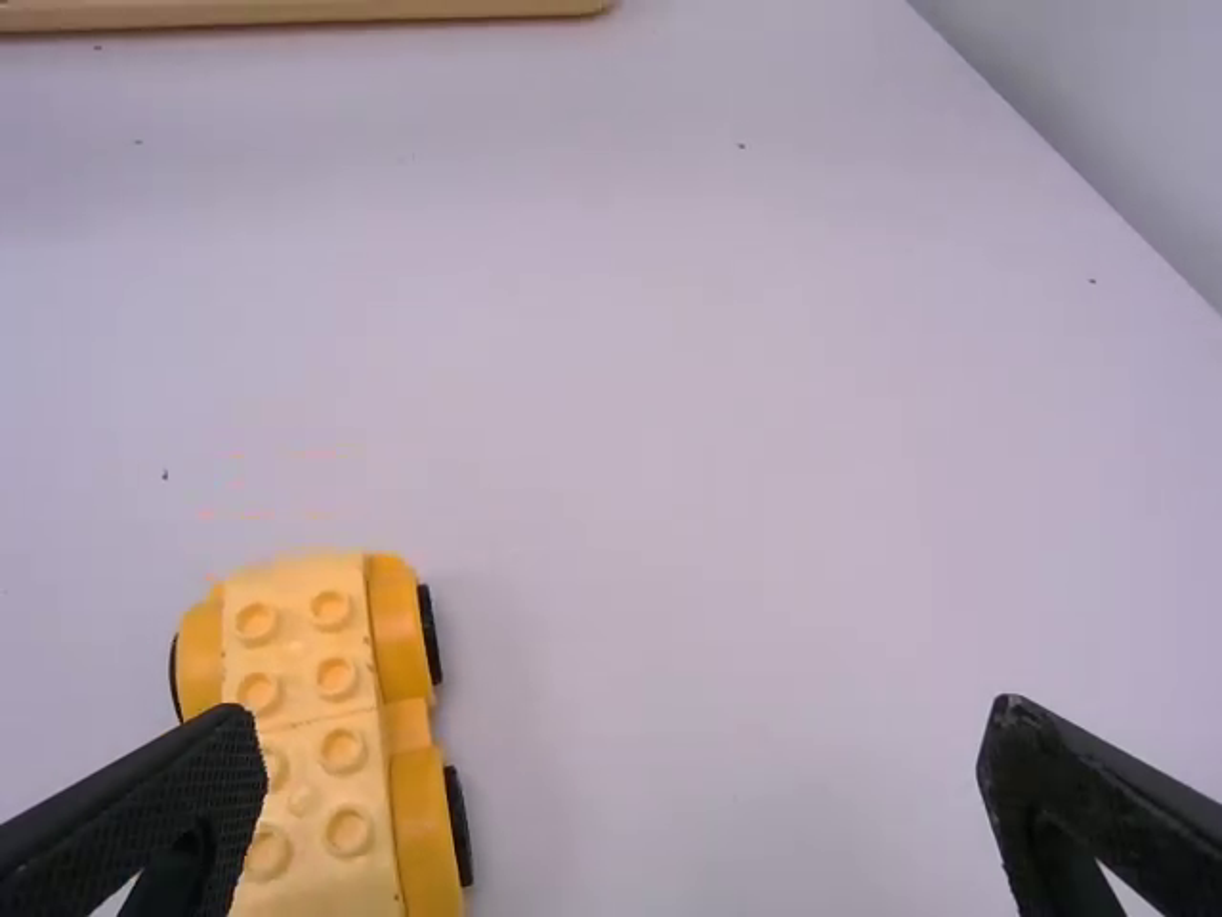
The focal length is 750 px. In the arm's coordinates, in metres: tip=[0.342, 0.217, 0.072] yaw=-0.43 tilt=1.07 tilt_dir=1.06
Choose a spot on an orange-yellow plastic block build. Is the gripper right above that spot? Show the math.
Orange-yellow plastic block build: at (312, 640)
Where the gripper would land: (558, 863)
Gap right in the image ≈ -0.060 m
Gap up in the image ≈ 0.039 m
Image right, in the arm's axes = (cos(yaw), sin(yaw)) = (cos(-0.43), sin(-0.43)) = (0.909, -0.417)
Image up, in the arm's axes = (-sin(yaw), cos(yaw)) = (0.417, 0.909)
Move = gap right · image right + gap up · image up = -0.060 · (0.909, -0.417) + 0.039 · (0.417, 0.909) = (-0.038, 0.060) m
Goal = tip + move = (0.342, 0.217) + (-0.038, 0.060) = (0.304, 0.277) m
Distance to move = √((-0.038)² + 0.060²) = 0.071 m
Lined up (within 0.02 m)? 0.071 ≥ 0.02, so no
